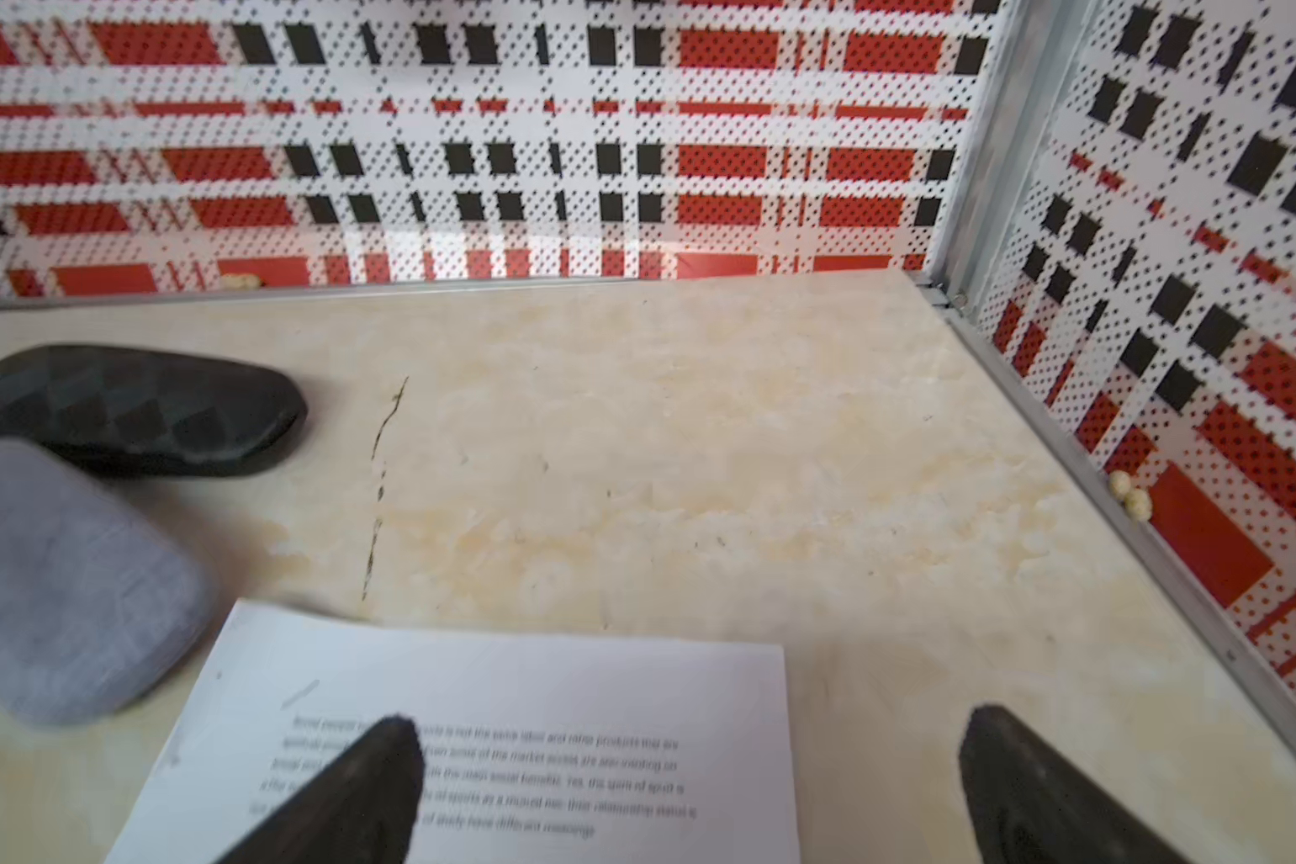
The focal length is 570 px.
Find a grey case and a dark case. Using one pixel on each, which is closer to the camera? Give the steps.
Grey case: at (26, 568), depth ≈ 20.6 cm
Dark case: at (121, 410), depth ≈ 26.8 cm
Comparison: 20.6 < 26.8
Closer to the camera: grey case
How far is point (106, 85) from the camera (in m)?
0.37
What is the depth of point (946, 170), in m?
0.45
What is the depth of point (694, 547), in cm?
26.7
